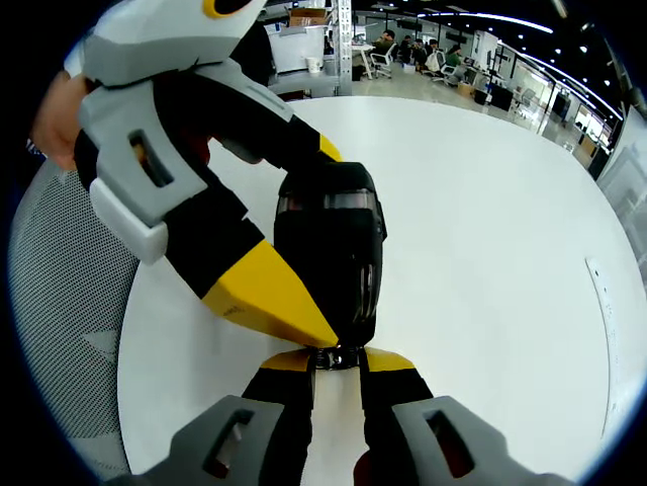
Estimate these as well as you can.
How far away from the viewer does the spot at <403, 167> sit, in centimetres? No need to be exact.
22 cm.
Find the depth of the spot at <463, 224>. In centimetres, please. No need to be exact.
17 cm.
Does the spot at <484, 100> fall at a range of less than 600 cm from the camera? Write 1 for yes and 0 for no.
1
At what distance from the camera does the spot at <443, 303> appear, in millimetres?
132 mm.
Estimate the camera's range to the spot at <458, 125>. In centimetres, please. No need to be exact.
30 cm.
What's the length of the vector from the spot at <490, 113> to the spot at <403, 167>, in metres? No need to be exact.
4.06 m.
